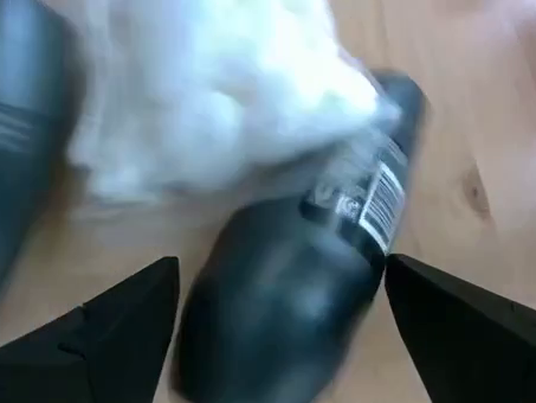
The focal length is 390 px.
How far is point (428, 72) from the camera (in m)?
0.143
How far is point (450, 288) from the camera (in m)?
0.082
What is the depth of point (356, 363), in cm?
12.9
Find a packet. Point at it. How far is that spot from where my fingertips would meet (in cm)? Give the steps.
Where the fingertips would meet: pixel (292, 277), depth ≈ 10.9 cm
Packet: pixel (223, 107), depth ≈ 10.2 cm
Forward = object depth − fingertip depth = 10.2 − 10.9 = -0.7 cm
Right of the fingertips ≈ -1.9 cm
Down from the fingertips ≈ -4.6 cm
Distance = √(forward² + right² + down²) = √((-0.7)² + (-1.9)² + (-4.6)²) = 5.0 cm
